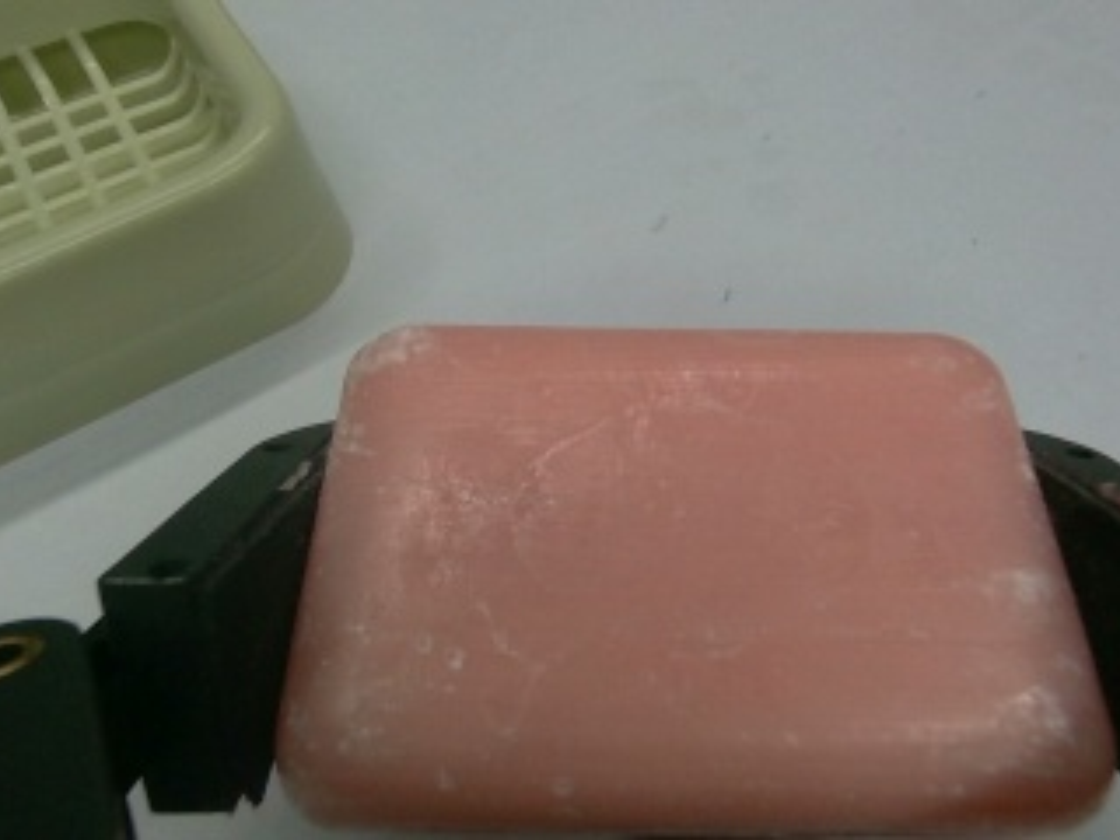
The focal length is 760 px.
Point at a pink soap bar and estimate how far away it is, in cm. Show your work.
Position in the image: (687, 614)
Opposite edges: (306, 581), (1065, 581)
Size in the image = 1065 - 306 = 759 px
Actual size ≈ 7.0 cm
Depth = focal length * actual size / size in the image = 760 * 7.0 / 759 = 7.0 cm
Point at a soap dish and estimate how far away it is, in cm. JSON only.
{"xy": [96, 225], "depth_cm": 11.1}
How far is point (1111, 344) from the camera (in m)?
0.139
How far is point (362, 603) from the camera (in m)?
0.067
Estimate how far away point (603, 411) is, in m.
0.076
